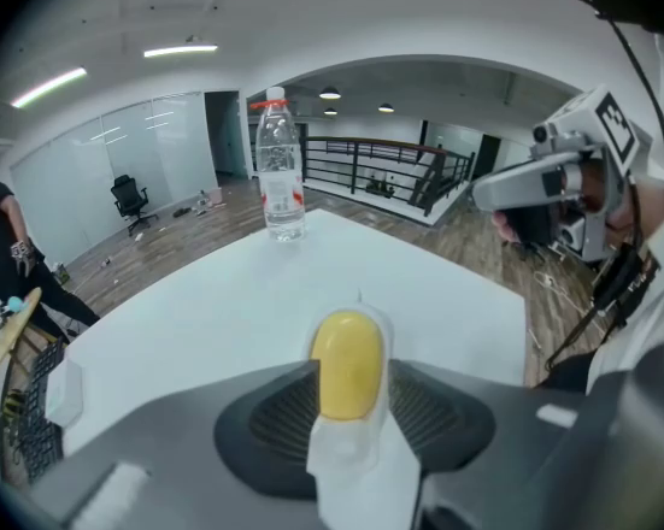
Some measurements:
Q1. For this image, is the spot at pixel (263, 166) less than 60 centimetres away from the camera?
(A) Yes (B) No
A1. (A) Yes

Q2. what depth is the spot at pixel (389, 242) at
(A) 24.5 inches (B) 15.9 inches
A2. (B) 15.9 inches

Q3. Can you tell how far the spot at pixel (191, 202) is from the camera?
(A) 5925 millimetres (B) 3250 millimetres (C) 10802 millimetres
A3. (B) 3250 millimetres

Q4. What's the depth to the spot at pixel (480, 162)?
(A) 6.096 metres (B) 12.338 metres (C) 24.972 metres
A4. (A) 6.096 metres

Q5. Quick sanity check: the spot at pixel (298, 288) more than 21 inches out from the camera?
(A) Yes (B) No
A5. (B) No

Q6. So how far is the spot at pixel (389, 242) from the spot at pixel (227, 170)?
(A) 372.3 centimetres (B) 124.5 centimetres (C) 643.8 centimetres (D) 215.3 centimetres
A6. (C) 643.8 centimetres

